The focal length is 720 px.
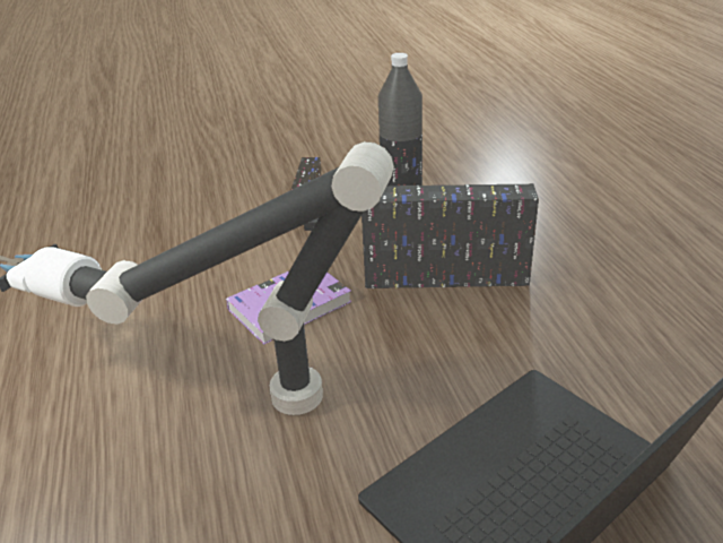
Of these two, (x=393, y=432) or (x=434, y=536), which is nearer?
(x=434, y=536)

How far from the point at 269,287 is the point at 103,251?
0.38 m

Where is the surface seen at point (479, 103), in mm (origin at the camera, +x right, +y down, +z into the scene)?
(325, -461, 1970)

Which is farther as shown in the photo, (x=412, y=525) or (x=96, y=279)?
(x=96, y=279)

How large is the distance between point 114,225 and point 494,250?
2.577 feet

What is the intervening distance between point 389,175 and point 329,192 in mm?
72

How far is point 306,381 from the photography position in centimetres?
103.3

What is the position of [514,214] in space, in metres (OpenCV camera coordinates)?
(0.254, -0.095, 1.186)

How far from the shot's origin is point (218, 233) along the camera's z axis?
874mm

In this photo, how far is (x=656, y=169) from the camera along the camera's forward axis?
161.2cm

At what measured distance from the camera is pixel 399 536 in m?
0.85

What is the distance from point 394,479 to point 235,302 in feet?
1.48

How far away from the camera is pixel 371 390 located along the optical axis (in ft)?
3.52

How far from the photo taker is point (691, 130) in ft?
5.82

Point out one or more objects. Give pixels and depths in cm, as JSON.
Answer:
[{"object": "laptop", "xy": [529, 468], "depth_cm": 92.3}, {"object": "box", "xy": [451, 236], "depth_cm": 121.6}, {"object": "bottle", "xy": [401, 123], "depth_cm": 140.0}]

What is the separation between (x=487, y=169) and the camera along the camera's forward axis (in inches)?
64.80

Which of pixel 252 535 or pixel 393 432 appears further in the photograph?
pixel 393 432

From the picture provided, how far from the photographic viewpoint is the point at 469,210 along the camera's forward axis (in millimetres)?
1186
